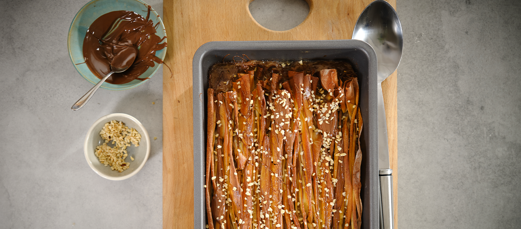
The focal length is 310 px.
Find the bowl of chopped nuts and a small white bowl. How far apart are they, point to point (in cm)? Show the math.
Bowl of chopped nuts: at (116, 146), depth ~ 42.7 cm
Small white bowl: at (131, 149), depth ~ 43.3 cm
Gap across the image ~ 1.8 cm
Depth gap = 43.3 - 42.7 = 0.6 cm
Total distance = sqrt(gap across the image**2 + depth gap**2) = sqrt(1.8**2 + 0.6**2) = 1.9 cm
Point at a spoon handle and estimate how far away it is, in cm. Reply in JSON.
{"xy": [89, 94], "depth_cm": 38.9}
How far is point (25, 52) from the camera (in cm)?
45.3
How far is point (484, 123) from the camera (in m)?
0.461
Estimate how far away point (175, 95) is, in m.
0.403
